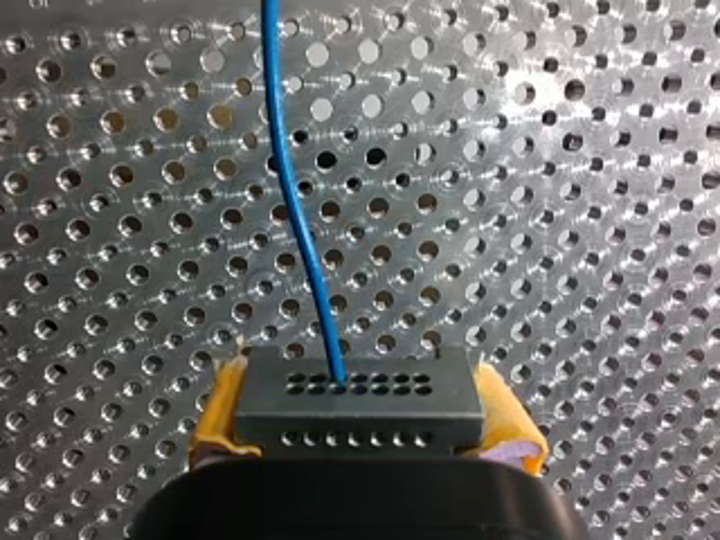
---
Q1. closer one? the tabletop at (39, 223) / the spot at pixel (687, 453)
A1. the tabletop at (39, 223)

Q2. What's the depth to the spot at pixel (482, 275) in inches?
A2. 11.4 inches

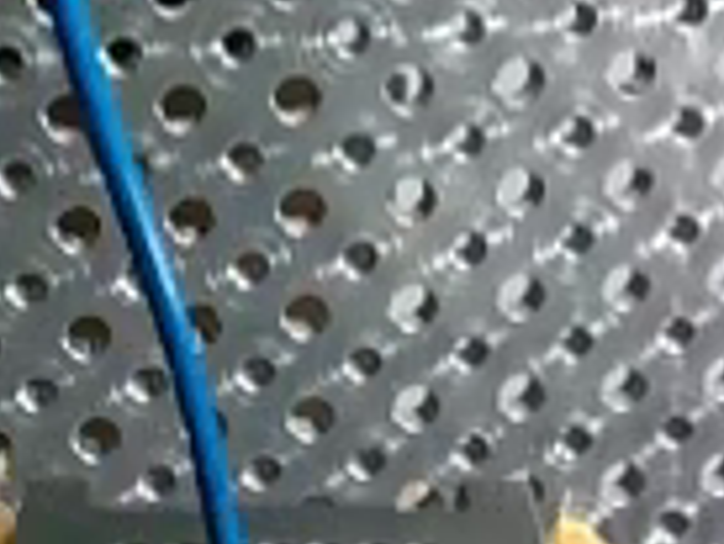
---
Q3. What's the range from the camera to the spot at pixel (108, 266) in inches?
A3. 11.0 inches

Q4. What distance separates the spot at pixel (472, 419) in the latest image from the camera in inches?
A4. 11.8 inches

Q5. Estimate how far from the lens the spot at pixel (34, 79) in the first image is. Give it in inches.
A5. 10.0 inches

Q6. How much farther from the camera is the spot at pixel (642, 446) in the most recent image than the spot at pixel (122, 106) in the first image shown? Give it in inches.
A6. 2.0 inches

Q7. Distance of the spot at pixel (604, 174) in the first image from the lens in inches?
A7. 11.2 inches

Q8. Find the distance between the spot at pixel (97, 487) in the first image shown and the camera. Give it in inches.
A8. 11.8 inches

